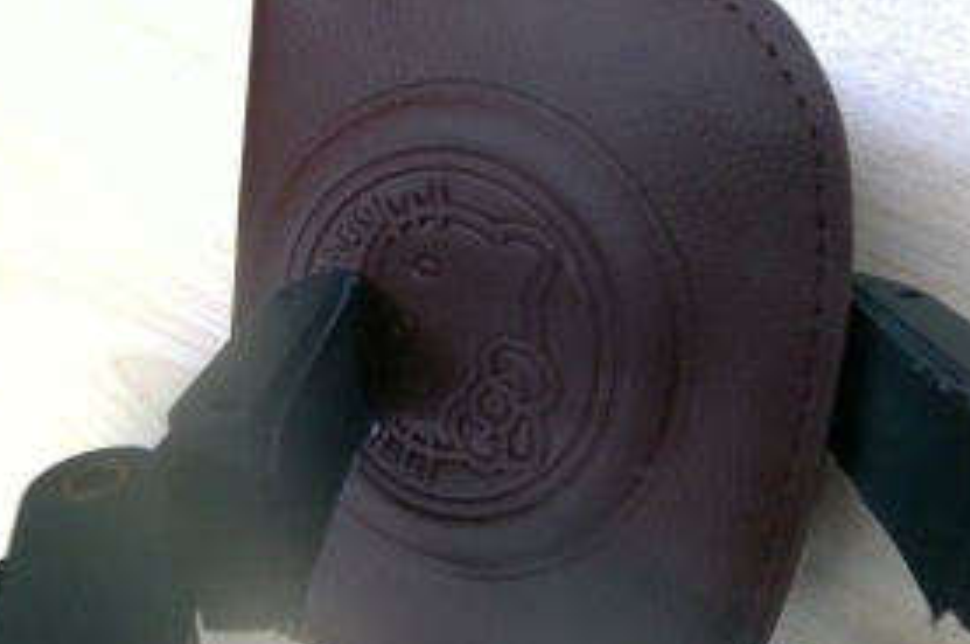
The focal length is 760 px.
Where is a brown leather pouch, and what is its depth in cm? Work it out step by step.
Location: (544, 145)
Edge pixels: (236, 309), (845, 309)
Size in pixels = 845 - 236 = 609 px
Actual size ≈ 7.3 cm
Distance from the camera = focal length · actual size / size in pixels = 760 · 7.3 / 609 = 9.1 cm
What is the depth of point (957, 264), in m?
0.099
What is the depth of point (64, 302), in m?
0.164
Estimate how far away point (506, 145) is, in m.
0.092
